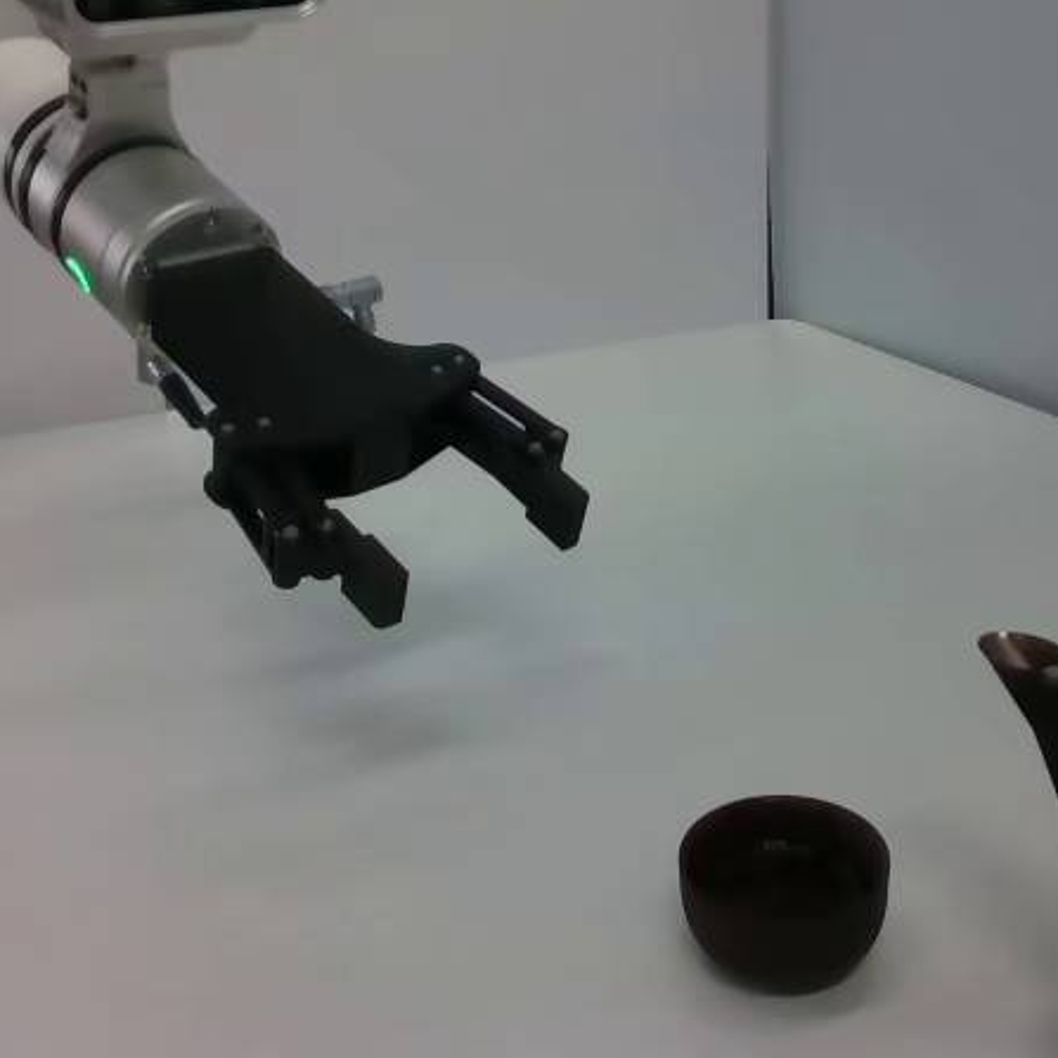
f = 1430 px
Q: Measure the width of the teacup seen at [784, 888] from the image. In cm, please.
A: 4.8
